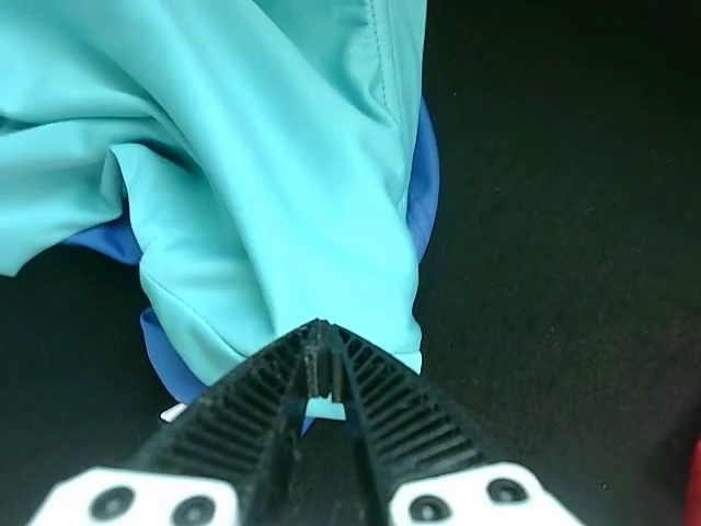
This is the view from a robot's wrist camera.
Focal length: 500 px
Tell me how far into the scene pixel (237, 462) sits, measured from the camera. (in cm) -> 8.5 cm
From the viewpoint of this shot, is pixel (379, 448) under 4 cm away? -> no
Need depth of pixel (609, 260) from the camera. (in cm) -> 23.7 cm
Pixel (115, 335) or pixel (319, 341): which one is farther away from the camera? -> pixel (115, 335)
